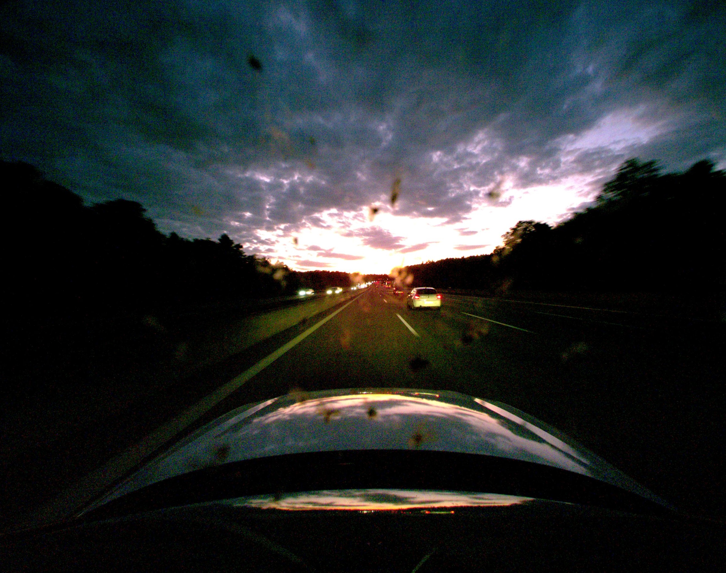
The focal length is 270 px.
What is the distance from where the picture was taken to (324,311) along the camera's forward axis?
16941 millimetres

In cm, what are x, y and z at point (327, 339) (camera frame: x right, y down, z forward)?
(-115, 153, 769)

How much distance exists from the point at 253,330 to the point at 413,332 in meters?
4.76

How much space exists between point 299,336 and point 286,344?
1.15 metres

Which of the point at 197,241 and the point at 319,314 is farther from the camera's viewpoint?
the point at 197,241

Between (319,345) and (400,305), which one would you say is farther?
(400,305)

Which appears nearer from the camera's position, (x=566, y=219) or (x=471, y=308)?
(x=471, y=308)

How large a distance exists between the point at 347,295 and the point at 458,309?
21207 millimetres

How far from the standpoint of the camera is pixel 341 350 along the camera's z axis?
6.33 metres

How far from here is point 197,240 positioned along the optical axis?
75.4 meters

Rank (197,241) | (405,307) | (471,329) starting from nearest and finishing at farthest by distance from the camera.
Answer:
1. (471,329)
2. (405,307)
3. (197,241)

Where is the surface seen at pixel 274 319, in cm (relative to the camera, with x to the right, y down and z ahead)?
(-324, 118, 943)

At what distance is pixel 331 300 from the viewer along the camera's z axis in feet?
72.0

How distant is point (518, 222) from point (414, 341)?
6728 centimetres

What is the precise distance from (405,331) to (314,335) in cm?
288

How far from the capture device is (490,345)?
6.60m

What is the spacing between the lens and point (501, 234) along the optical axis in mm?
64381

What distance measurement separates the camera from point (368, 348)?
6.47 meters

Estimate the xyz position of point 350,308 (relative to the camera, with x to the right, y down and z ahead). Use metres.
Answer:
(-1.18, 1.59, 18.66)

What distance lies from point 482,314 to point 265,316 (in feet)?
32.4

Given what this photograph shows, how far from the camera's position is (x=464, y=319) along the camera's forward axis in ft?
37.5

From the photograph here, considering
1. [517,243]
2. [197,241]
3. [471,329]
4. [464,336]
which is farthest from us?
[197,241]

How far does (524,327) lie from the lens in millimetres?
9047
